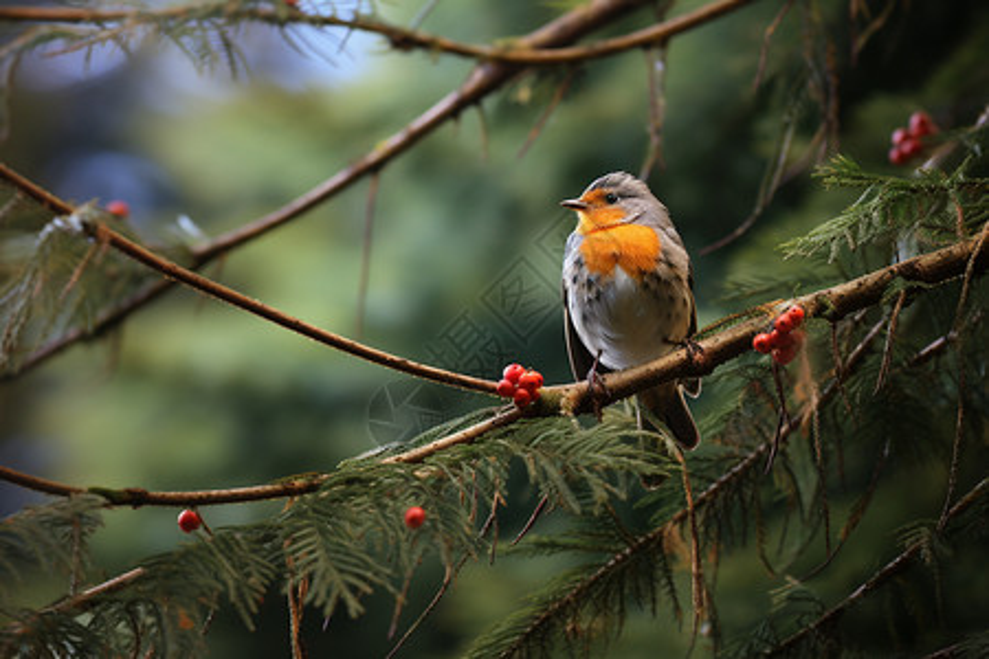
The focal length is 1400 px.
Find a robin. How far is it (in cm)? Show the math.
Position in the image: (629, 295)
Edges: (603, 176), (682, 447)
Span in pixels = √((682 - 603)² + (447 - 176)²) = 282 px
True span ≈ 13.5 cm
Distance = focal length · true span / span in pixels = 1400 · 13.5 / 282 = 67.0 cm
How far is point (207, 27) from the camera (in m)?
0.656
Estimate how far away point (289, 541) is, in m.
0.483
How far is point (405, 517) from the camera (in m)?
0.487
